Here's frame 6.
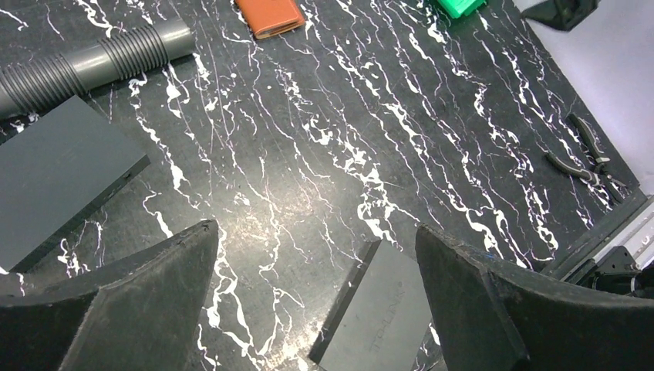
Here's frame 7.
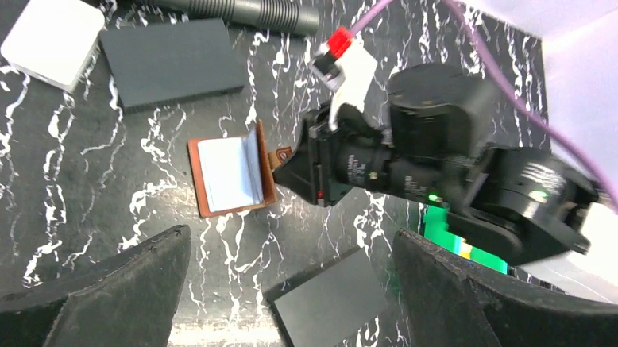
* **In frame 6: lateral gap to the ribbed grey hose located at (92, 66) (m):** left by 0.242
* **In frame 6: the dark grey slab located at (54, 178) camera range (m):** 0.324
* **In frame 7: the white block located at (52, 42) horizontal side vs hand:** left
